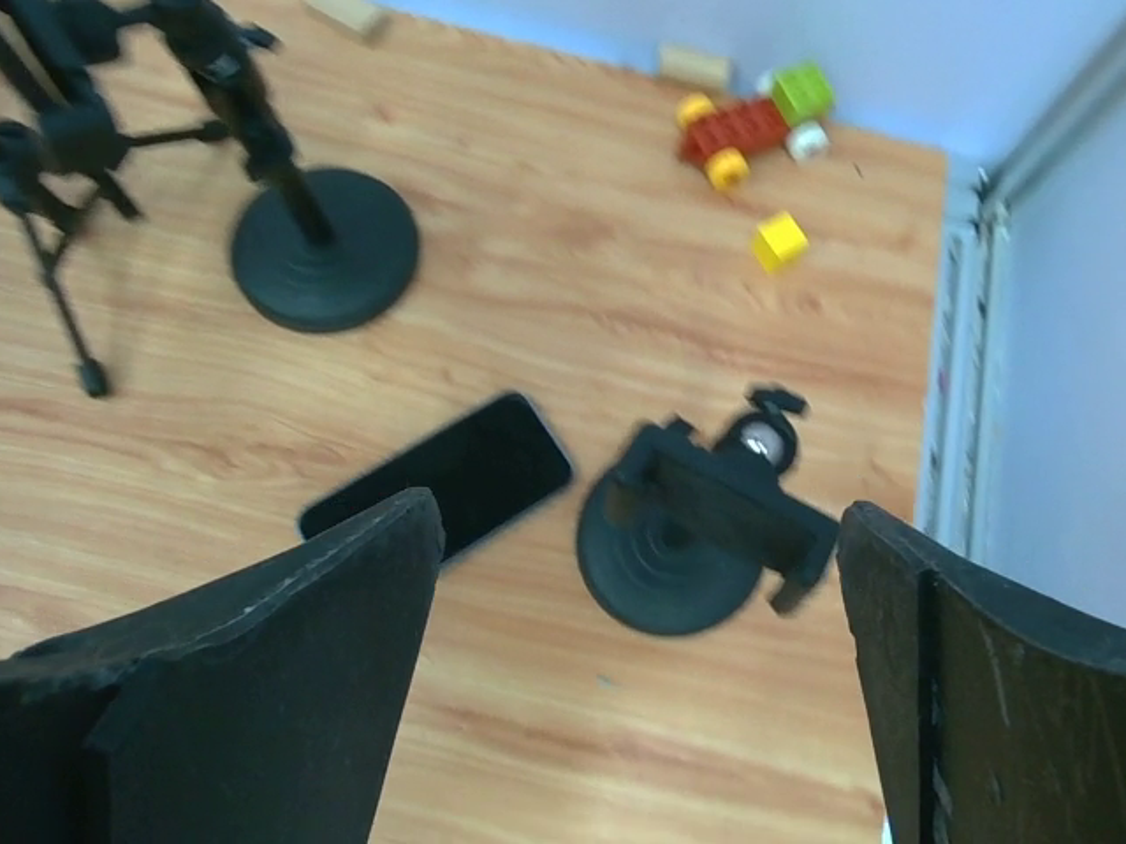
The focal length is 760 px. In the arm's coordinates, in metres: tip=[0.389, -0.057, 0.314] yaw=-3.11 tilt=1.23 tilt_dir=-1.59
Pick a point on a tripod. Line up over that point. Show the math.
Tripod: at (80, 145)
Spot straight below the gripper: (577, 629)
Offset right in the image ≈ -0.179 m
Offset up in the image ≈ 0.135 m
Image right, in the arm's axes = (cos(yaw), sin(yaw)) = (cos(-3.11), sin(-3.11)) = (-1.000, -0.032)
Image up, in the arm's axes = (-sin(yaw), cos(yaw)) = (0.032, -1.000)
Move = offset right * image right + offset up * image up = -0.179 * (-1.000, -0.032) + 0.135 * (0.032, -1.000) = (0.183, -0.129) m
Goal = tip + move = (0.389, -0.057) + (0.183, -0.129) = (0.572, -0.186) m
Distance to move = sqrt(0.183^2 + (-0.129)^2) = 0.224 m
Lined up before moving (within 0.02 m)? 0.224 >= 0.02, so no
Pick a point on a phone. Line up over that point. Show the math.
Phone: at (495, 466)
Spot straight below the gripper: (577, 629)
Offset right in the image ≈ -0.052 m
Offset up in the image ≈ 0.091 m
Image right, in the arm's axes = (cos(yaw), sin(yaw)) = (cos(-3.11), sin(-3.11)) = (-1.000, -0.032)
Image up, in the arm's axes = (-sin(yaw), cos(yaw)) = (0.032, -1.000)
Move = offset right * image right + offset up * image up = -0.052 * (-1.000, -0.032) + 0.091 * (0.032, -1.000) = (0.055, -0.089) m
Goal = tip + move = (0.389, -0.057) + (0.055, -0.089) = (0.444, -0.146) m
Distance to move = sqrt(0.055^2 + (-0.089)^2) = 0.105 m
Lined up before moving (within 0.02 m)? 0.105 >= 0.02, so no
